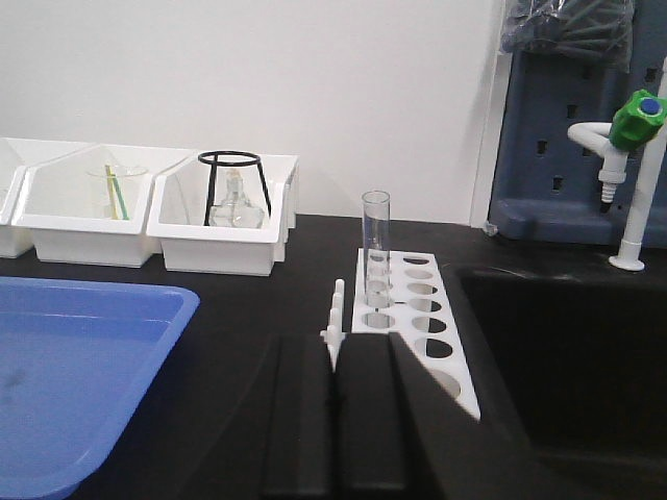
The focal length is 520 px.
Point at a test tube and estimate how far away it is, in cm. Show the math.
Position in the image: (376, 200)
Edges: (375, 191), (376, 307)
Apparent size = sqrt((376 - 375)**2 + (307 - 191)**2) = 116 px
Real size ~ 8.9 cm
Distance from the camera = focal length * real size / apparent size = 520 * 8.9 / 116 = 39.9 cm
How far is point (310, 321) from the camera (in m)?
0.537
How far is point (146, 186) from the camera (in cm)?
62.0
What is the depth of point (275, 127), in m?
0.839
